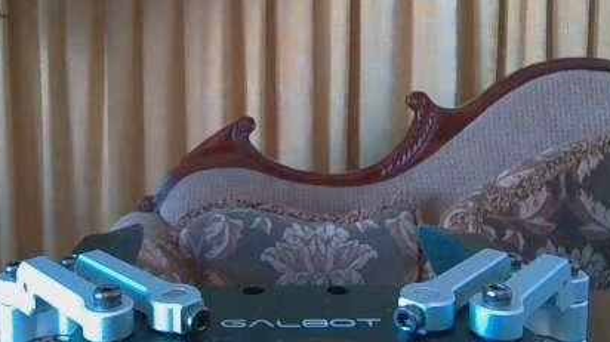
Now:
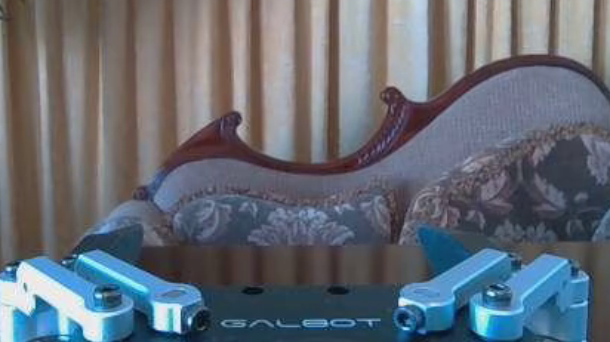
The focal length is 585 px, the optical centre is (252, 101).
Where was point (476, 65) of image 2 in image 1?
[508, 69]
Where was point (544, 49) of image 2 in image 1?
[582, 52]
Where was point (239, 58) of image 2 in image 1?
[253, 59]
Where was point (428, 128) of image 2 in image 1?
[458, 136]
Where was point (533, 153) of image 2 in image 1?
[578, 166]
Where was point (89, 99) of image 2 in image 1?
[94, 102]
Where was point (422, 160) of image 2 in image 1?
[452, 172]
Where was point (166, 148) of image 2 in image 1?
[174, 156]
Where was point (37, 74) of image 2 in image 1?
[40, 75]
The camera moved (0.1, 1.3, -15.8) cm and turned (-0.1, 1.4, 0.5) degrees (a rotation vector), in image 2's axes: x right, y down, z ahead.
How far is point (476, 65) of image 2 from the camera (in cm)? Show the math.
Match in image 1: (508, 69)
Lens distortion: small
With the camera's turn undone = (508, 69) rotated by (0.1, -1.4, -0.5) degrees = (491, 66)
Parallax in x = 491 − 476 = 15 px
Pixels from centre = 491 − 252 = 239 px
Depth = (focal length × move right − pixels from centre × move ahead) ÷ parallax = (585 × 0.1 − 239 × (-15.8)) ÷ 15 = (58.5 − (-3776.2)) ÷ 15 = 3834.7 ÷ 15 = 255.6 cm
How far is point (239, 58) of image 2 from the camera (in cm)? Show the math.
Match in image 1: (253, 59)
Lens distortion: small
With the camera's turn undone = (253, 59) rotated by (0.1, -1.4, -0.5) degrees = (238, 58)
Parallax in x = 238 − 239 = -1 px, too small to triangulate
Estimated depth ≈ 255.4 cm
